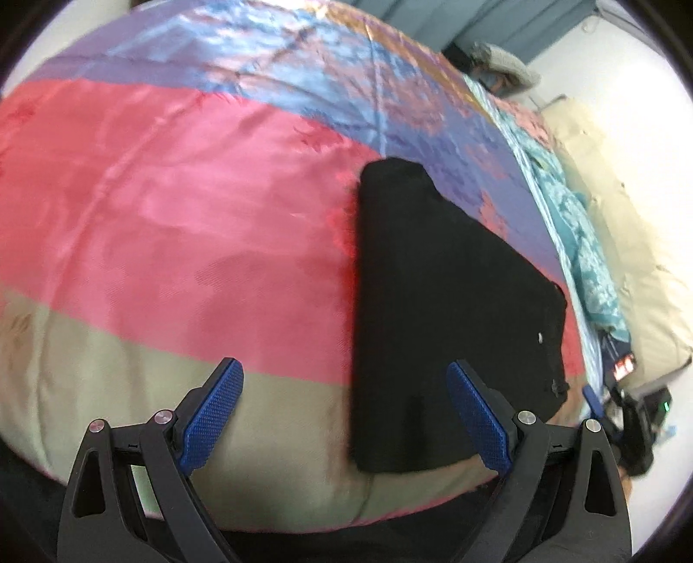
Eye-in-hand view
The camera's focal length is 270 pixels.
From this vantage point, how far off is the spot at pixel 544,163, in inches? Round it. Format: JSON
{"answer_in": 32}
From this vantage point, how far off is the spot at pixel 462,251, in inches? Round it. Format: JSON
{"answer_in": 8}
From this vantage point, how far off is the spot at pixel 148,324, in inches? Round it. Format: JSON
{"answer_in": 5}
From this vantage point, how far off is the spot at pixel 301,509, in inches? Round it. Format: JSON
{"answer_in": 5}
From this vantage point, how far off is the spot at pixel 327,463, in inches? Round it. Format: JSON
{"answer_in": 5}
From this vantage point, how far off is the spot at pixel 225,98, in inches? Round it. Format: JSON
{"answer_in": 8}
What's the depth to the spot at pixel 293,77, in inches? Round it. Format: JSON
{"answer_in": 11}
